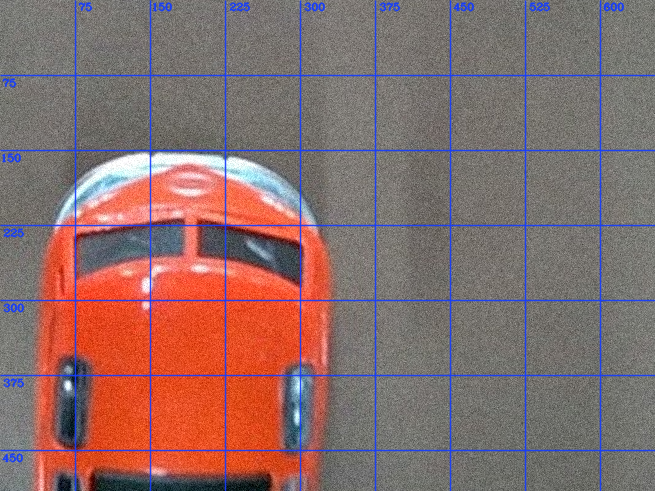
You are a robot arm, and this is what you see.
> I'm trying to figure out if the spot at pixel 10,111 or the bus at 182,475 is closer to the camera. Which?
The bus at 182,475.
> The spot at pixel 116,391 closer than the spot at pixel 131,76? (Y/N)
Y.
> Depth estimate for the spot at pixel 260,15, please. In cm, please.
Approx. 18.9 cm.
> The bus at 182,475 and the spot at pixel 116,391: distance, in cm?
Approx. 1.6 cm.
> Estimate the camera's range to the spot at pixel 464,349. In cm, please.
Approx. 20.9 cm.
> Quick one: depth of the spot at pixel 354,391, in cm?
Approx. 20.7 cm.
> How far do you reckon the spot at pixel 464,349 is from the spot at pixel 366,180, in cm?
Approx. 4.3 cm.
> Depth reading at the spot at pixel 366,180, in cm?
Approx. 19.9 cm.
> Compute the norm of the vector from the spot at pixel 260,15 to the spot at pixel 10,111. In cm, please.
Approx. 5.4 cm.
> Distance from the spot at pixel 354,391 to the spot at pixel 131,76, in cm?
Approx. 8.1 cm.
